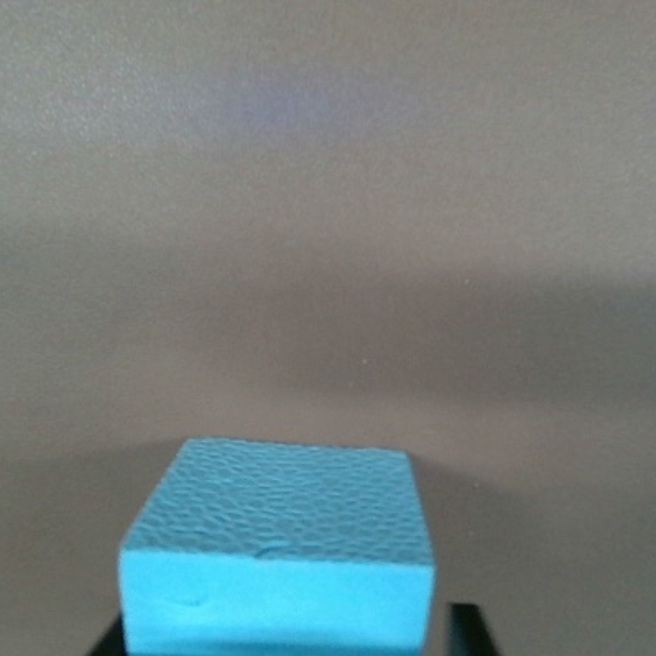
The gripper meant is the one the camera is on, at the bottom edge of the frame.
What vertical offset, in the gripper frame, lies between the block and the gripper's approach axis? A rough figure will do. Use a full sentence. To line the gripper up with the block in its own frame, it must move 2 cm up.
